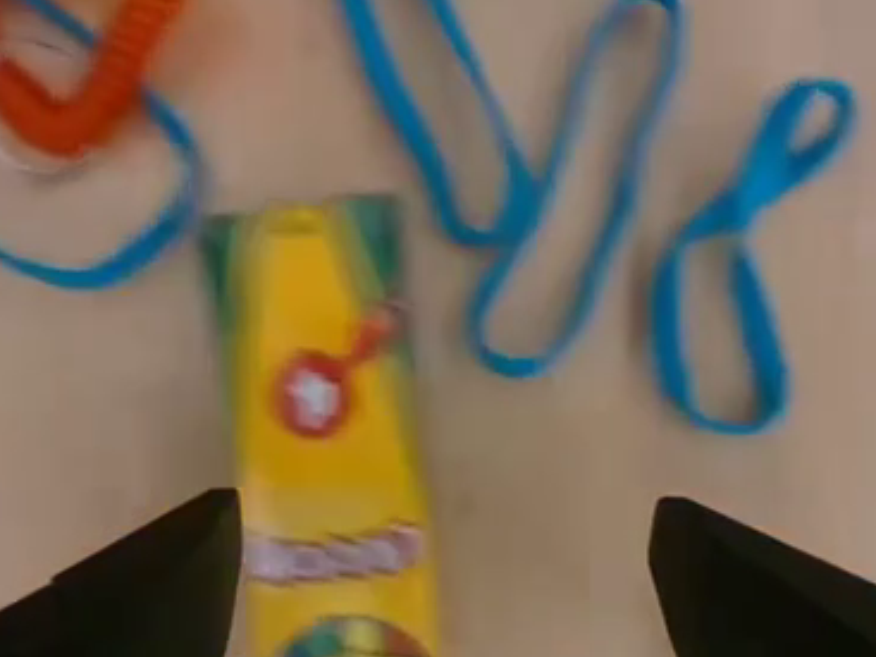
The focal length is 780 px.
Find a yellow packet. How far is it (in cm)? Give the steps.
Position in the image: (323, 490)
Edge pixels: (238, 473), (418, 458)
Apparent size = sqrt((418 - 238)^2 + (473 - 458)^2) = 181 px
Real size: about 2.9 cm
Depth = focal length * real size / apparent size = 780 * 2.9 / 181 = 12.5 cm
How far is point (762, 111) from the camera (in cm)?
14.4
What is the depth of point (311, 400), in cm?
12.2
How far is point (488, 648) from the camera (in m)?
0.143
